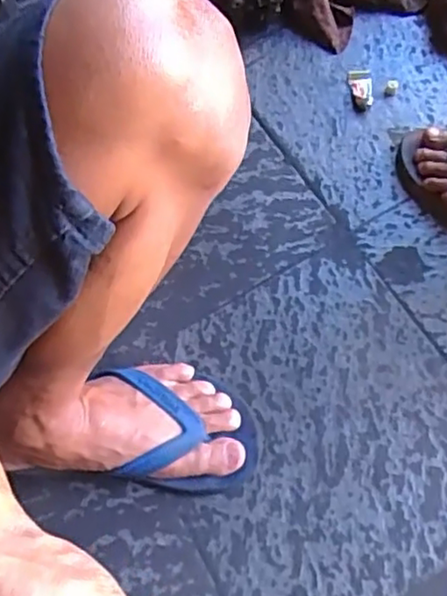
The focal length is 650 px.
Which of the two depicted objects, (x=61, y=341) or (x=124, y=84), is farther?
(x=61, y=341)

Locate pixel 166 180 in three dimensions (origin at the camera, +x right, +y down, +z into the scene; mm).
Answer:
(-29, -60, 321)

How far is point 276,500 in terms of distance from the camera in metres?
0.633

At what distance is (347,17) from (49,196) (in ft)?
2.171

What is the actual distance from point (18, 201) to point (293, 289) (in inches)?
16.91

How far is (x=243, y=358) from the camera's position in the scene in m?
0.680

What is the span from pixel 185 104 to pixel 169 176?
42 mm

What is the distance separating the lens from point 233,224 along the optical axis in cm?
73.2

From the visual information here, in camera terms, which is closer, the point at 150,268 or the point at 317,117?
the point at 150,268

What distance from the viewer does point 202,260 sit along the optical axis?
71.8cm

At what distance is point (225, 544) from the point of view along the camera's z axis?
0.622m

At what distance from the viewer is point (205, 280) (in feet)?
2.340

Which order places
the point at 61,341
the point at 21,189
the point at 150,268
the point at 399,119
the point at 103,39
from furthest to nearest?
the point at 399,119, the point at 61,341, the point at 150,268, the point at 21,189, the point at 103,39

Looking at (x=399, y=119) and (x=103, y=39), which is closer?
(x=103, y=39)

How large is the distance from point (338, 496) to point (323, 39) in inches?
21.59

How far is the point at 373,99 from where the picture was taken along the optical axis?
78.1 centimetres

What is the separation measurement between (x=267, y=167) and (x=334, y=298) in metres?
0.176

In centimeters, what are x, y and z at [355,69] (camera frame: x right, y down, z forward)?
(17.0, -29.2, 80.0)

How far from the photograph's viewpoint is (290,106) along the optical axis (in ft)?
2.592

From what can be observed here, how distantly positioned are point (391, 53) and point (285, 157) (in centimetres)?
21.5

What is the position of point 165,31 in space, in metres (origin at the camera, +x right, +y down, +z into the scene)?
(-0.026, -0.121, 0.277)

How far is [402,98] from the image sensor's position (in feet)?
2.590

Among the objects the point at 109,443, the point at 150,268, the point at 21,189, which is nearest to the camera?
the point at 21,189
